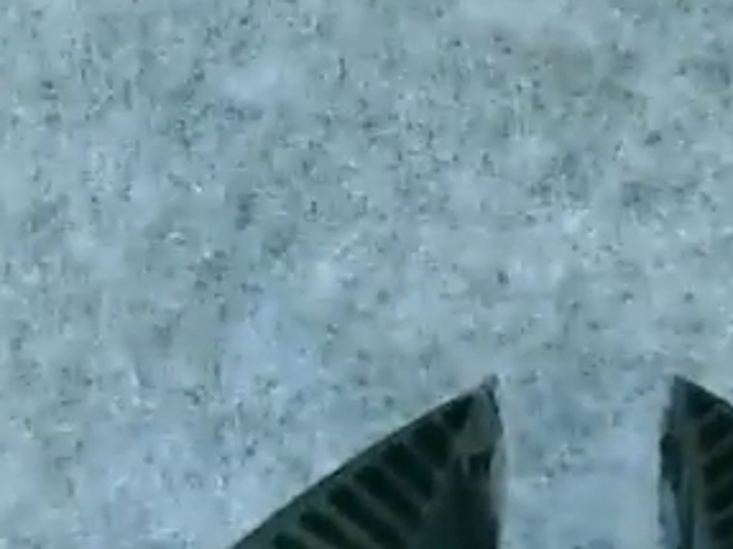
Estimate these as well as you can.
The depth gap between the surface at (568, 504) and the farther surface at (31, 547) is 1.6 inches.
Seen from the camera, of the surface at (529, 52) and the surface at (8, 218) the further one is the surface at (8, 218).
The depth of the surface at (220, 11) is 5.7 inches.
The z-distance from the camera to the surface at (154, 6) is 5.9 inches.
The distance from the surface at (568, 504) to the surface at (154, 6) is 3.2 inches.
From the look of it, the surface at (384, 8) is 5.3 inches from the camera.
